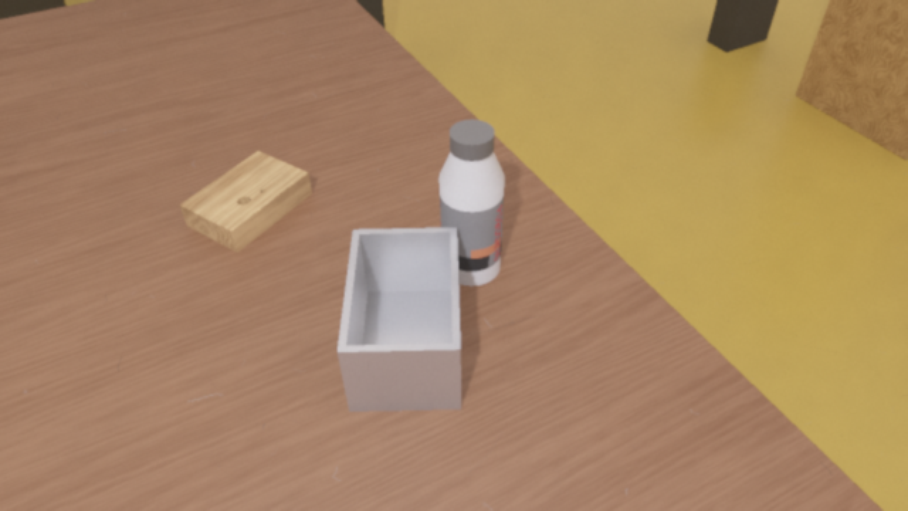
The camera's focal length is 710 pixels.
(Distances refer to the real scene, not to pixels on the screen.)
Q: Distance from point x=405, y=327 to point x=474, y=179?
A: 11.7 cm.
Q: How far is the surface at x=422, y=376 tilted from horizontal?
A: 90 degrees.
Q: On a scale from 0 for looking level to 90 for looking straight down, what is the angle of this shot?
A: 44 degrees.
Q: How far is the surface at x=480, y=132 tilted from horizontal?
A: 0 degrees.
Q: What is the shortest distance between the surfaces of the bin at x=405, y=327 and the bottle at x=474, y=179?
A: 0.5 cm.
